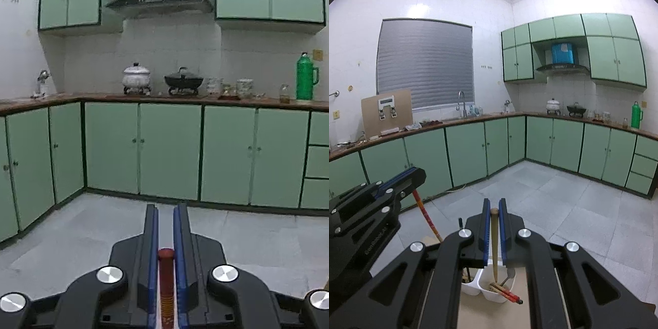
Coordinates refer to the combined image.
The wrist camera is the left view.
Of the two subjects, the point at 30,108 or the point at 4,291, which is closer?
the point at 4,291

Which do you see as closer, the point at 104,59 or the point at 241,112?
the point at 241,112

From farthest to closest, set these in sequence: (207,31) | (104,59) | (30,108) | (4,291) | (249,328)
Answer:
1. (104,59)
2. (207,31)
3. (30,108)
4. (4,291)
5. (249,328)

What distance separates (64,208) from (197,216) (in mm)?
954

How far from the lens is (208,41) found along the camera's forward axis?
2.43m

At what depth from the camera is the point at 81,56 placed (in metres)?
2.77

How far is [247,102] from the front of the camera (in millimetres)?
1979

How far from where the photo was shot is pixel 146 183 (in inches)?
92.97

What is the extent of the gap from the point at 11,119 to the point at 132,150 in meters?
0.96

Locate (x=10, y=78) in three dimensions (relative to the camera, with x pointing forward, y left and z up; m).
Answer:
(2.194, 1.209, 0.648)

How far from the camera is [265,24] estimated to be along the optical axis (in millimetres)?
2033

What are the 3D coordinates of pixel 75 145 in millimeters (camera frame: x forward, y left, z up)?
(2306, 668, 140)

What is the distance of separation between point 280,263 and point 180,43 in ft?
6.17

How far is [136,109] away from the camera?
2222 mm

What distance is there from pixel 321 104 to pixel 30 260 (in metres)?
2.07

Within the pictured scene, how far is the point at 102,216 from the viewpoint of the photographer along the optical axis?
213.0 cm

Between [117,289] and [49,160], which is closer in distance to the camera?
[117,289]

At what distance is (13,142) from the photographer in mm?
1629

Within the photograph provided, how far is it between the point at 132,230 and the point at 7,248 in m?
0.77

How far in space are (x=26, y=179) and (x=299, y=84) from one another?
72.52 inches

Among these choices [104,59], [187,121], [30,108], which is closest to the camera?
[30,108]

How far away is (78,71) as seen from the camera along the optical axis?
9.238 ft

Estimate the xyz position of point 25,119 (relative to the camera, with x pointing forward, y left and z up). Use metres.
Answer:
(1.710, 0.818, 0.251)
